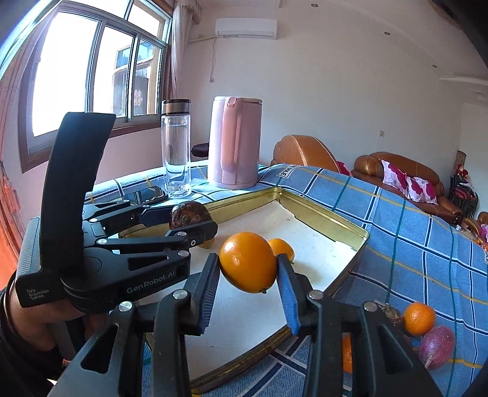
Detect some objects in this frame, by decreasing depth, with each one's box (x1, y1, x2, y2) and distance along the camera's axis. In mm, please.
pink white pillow: [382, 160, 409, 197], 1767 mm
pink white pillow: [336, 161, 353, 177], 1749 mm
brown leather sofa: [271, 135, 340, 173], 1316 mm
pink kettle: [208, 97, 262, 190], 358 mm
clear glass bottle: [161, 99, 192, 198], 331 mm
metal tray: [120, 187, 369, 394], 283 mm
brown round vegetable: [169, 201, 212, 229], 177 mm

